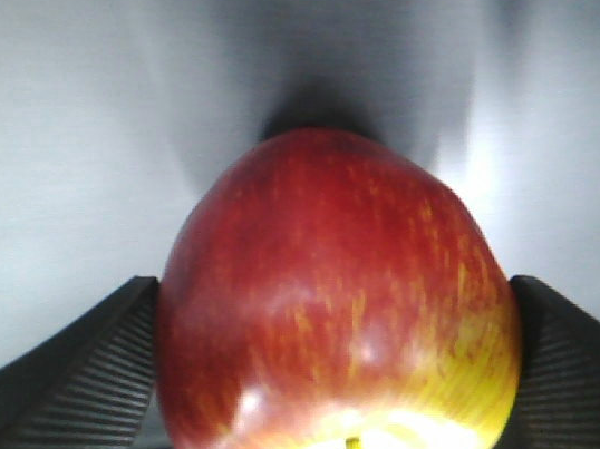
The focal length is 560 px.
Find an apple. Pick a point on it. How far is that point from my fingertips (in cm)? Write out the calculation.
Where the fingertips would meet: pixel (333, 320), depth ≈ 12.0 cm
Apple: pixel (338, 322), depth ≈ 8.6 cm
Ahead = object depth − fingertip depth = 8.6 − 12.0 = -3.4 cm
Right of the fingertips ≈ 0.1 cm
Down from the fingertips ≈ -0.8 cm
Straight-line distance = √(ahead² + right² + down²) = √((-3.4)² + 0.1² + (-0.8)²) = 3.5 cm
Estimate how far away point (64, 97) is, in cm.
15.4
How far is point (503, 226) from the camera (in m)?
0.172
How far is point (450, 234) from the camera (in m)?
0.101
